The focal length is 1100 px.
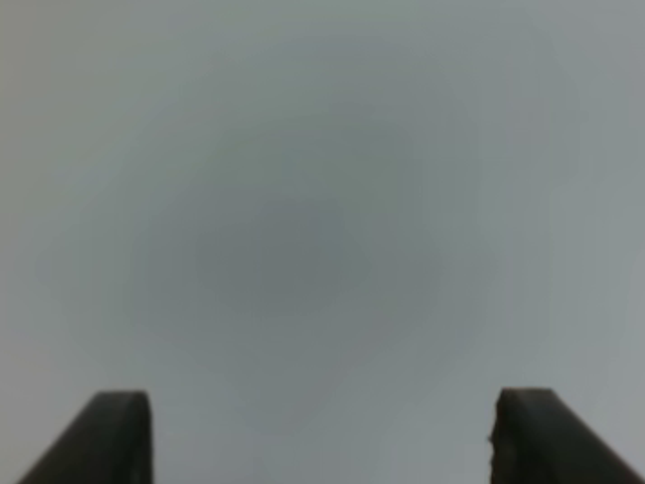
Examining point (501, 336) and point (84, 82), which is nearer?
point (501, 336)

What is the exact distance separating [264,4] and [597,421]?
0.806 feet

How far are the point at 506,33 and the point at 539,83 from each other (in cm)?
3.3

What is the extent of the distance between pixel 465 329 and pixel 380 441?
5.4cm

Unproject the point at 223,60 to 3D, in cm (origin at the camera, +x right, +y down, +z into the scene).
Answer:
(-4.5, -8.2, 49.2)

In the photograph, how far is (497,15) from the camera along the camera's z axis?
0.499 metres

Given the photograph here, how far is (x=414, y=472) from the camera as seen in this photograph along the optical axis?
379 mm

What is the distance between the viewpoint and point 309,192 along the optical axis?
0.448 m

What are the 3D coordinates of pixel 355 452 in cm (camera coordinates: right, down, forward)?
(1.1, 7.2, 38.4)

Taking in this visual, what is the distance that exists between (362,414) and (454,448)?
1.33 inches

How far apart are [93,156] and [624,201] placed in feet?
0.719

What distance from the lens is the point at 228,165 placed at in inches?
18.04

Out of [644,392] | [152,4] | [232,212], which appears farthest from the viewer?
[152,4]

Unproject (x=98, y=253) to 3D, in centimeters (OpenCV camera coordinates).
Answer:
(-8.9, 0.5, 43.7)

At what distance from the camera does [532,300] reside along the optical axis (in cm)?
41.4

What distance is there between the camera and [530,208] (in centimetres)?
43.8

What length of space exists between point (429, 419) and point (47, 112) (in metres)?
0.218

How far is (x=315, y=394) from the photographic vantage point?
397mm

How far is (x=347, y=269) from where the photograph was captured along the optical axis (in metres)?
0.426

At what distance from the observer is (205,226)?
1.447 feet

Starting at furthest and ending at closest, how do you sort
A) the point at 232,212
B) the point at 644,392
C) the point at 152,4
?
the point at 152,4 > the point at 232,212 > the point at 644,392

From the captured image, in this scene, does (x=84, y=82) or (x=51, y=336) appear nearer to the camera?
(x=51, y=336)
